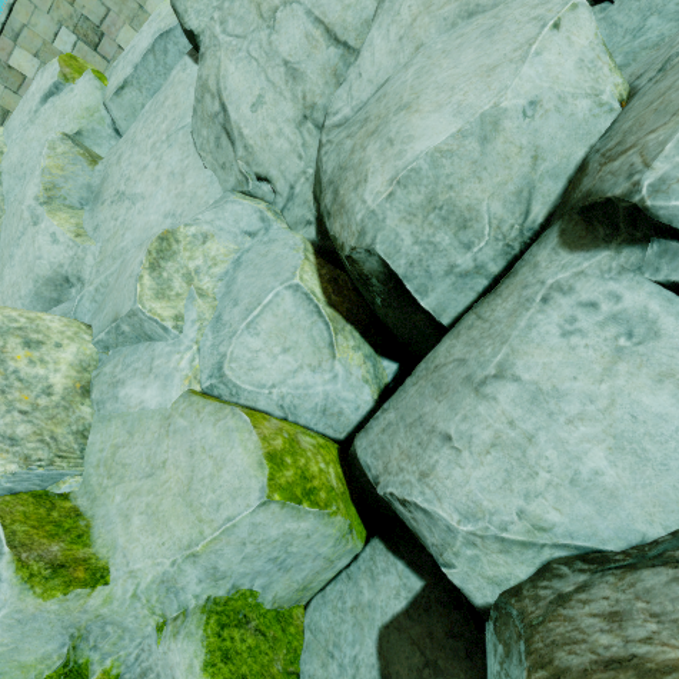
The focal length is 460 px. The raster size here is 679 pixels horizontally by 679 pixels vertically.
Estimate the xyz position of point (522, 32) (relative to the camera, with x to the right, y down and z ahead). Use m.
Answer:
(0.96, -1.61, 2.63)

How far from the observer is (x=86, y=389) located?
383 cm

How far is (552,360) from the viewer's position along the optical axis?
7.12 feet

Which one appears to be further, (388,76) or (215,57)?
(215,57)

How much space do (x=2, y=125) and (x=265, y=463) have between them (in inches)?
425

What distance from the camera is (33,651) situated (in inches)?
108

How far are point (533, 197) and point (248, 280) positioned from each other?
224 cm

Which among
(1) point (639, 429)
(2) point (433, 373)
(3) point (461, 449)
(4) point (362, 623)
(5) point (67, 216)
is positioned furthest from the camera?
(5) point (67, 216)

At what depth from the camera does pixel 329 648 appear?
3.19 m

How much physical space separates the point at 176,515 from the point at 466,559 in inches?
73.0

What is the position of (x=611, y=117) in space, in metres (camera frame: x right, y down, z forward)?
(1.40, -1.13, 2.57)

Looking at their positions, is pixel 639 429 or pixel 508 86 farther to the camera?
pixel 508 86

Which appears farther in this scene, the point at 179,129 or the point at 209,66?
the point at 179,129

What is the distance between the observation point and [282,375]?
3.61 meters

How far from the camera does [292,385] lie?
3601mm

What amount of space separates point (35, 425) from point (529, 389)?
135 inches

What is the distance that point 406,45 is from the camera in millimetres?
3487

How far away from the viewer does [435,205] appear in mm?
2680

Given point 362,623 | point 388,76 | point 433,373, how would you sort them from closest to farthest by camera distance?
point 433,373 → point 362,623 → point 388,76

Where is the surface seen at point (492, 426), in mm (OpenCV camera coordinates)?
(732, 430, 2228)

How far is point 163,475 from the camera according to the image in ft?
10.3

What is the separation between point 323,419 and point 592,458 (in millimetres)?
2128

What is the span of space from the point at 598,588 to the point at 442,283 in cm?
178
